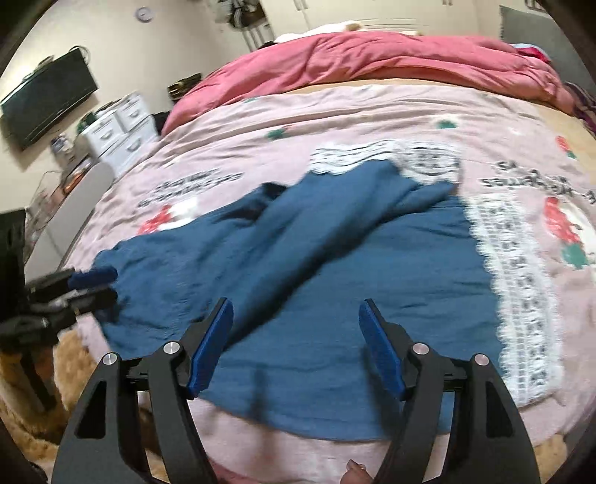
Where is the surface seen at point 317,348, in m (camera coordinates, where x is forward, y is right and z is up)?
(0.144, 0.015, -0.071)

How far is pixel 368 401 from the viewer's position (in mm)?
113

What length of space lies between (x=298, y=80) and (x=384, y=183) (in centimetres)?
64.6

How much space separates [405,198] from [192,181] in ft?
1.130

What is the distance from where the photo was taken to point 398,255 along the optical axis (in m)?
0.170

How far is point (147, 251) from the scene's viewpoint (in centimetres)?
24.3

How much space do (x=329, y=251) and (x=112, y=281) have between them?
216 mm

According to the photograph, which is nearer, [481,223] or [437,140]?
[481,223]

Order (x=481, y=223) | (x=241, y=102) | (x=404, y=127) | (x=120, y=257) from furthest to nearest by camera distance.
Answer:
(x=241, y=102), (x=404, y=127), (x=120, y=257), (x=481, y=223)

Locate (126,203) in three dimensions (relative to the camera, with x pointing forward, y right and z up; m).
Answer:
(0.418, -0.394, 0.098)

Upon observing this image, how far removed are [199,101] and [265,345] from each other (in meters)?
0.935

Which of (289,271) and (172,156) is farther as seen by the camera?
(172,156)

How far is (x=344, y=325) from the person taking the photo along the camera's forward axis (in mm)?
149

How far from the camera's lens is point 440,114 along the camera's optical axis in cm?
29.3

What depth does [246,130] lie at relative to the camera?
443mm

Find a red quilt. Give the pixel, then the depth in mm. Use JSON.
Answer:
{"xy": [373, 56], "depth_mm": 514}

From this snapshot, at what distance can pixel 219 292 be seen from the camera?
197 mm

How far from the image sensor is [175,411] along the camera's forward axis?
0.144ft
